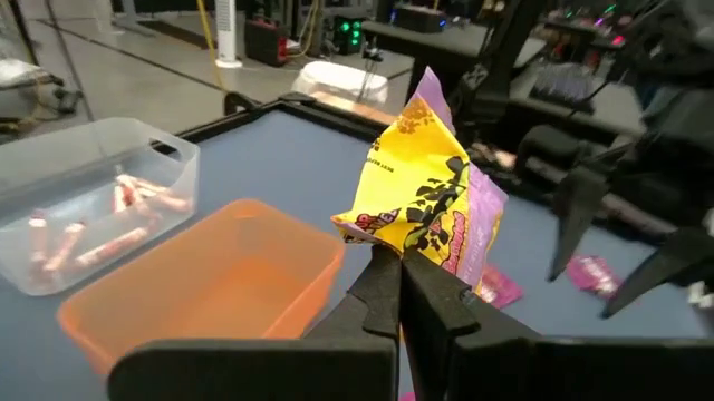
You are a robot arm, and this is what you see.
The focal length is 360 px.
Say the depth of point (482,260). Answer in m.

0.128

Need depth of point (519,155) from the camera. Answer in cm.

29.0

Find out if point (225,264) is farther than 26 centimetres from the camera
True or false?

true

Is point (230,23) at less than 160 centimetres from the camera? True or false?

false

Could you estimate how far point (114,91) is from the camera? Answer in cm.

282.4

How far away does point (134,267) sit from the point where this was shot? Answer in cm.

27.6

